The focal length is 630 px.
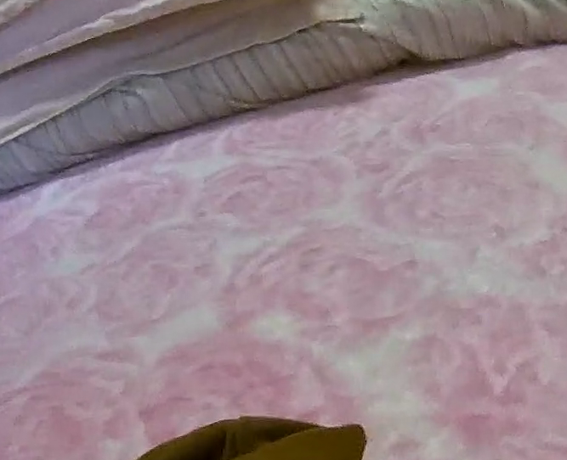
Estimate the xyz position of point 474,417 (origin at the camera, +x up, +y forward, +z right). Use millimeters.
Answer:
(-68, 224, 73)

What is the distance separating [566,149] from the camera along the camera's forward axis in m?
0.430

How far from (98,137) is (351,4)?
0.300 metres

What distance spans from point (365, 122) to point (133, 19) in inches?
10.04

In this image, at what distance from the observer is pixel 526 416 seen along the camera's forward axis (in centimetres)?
21.8

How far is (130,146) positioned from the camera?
683 millimetres

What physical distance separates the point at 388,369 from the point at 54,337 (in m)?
0.222

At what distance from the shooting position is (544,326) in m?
0.265

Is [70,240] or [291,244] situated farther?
[70,240]

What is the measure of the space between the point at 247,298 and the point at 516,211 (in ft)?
0.554

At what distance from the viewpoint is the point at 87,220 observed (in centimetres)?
53.9

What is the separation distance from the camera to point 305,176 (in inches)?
19.44

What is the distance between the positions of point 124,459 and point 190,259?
18.2 cm

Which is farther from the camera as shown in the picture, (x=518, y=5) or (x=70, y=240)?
(x=518, y=5)

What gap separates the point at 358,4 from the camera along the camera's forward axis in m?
0.645

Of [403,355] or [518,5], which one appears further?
[518,5]

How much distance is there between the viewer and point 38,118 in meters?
0.647

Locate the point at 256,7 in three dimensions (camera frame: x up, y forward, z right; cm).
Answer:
(23.2, 62.6, -2.6)

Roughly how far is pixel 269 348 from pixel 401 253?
10.0 centimetres

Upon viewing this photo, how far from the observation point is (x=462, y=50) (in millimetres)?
669

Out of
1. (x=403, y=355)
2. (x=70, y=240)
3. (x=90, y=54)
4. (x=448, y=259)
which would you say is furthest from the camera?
(x=90, y=54)

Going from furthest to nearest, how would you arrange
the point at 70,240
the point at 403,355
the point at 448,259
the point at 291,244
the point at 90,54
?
the point at 90,54, the point at 70,240, the point at 291,244, the point at 448,259, the point at 403,355

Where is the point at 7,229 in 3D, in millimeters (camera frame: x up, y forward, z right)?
(10, 585, -269)
